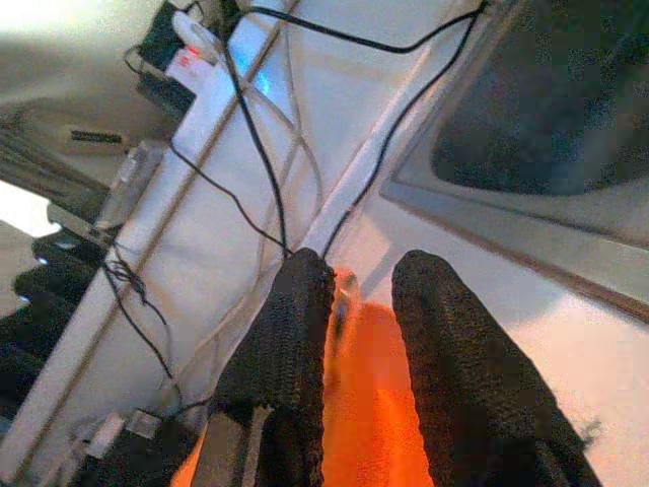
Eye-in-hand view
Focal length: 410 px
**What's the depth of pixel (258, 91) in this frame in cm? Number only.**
50.3

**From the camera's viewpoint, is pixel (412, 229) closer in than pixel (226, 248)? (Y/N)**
Y

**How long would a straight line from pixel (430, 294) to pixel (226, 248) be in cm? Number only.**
51.5

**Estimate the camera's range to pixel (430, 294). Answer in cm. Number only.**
7.7

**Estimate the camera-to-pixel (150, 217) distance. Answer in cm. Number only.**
53.3

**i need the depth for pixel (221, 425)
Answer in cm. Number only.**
6.0

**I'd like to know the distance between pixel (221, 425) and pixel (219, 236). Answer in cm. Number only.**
52.1

